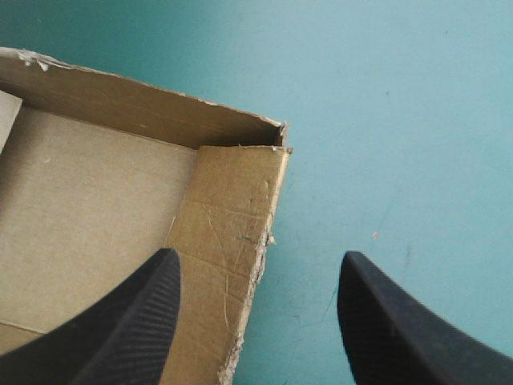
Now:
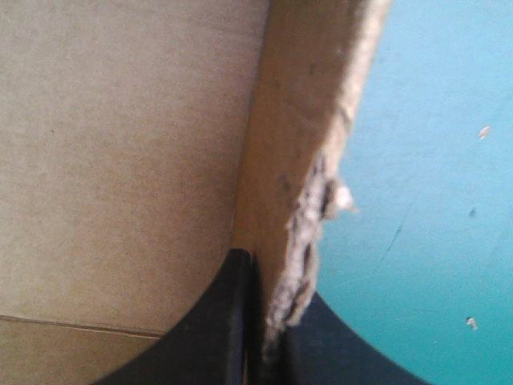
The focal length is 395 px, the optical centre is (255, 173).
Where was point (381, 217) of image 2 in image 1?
[324, 283]
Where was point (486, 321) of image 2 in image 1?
hidden
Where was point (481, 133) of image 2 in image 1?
[373, 236]
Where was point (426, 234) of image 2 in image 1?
hidden
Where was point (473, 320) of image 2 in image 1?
hidden
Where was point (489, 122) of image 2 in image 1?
[377, 230]
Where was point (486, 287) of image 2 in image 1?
hidden
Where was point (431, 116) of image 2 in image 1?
[345, 226]
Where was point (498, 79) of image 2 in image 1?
[378, 208]
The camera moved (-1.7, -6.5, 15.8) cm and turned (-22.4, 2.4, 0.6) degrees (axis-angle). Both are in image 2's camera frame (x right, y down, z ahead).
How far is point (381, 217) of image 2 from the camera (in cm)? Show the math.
In image 1: (324, 283)
Lens distortion: small
Without the rotation = (324, 283) rotated by (22.4, -2.4, -0.6) degrees = (305, 125)
Parallax in y = 125 - 217 = -92 px
Pixels from centre = 125 - 173 = -48 px
Depth = (focal length * move down - pixels from centre * move ahead) / parallax = (395 * (-6.5) - (-48) * 15.8) / (-92) = (-2567.5 - (-758.4)) / (-92) = -1809.1 / (-92) = 19.7 cm
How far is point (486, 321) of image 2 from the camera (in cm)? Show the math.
In image 1: hidden, so can't triangulate
Depth by eye ≈ 21.1 cm
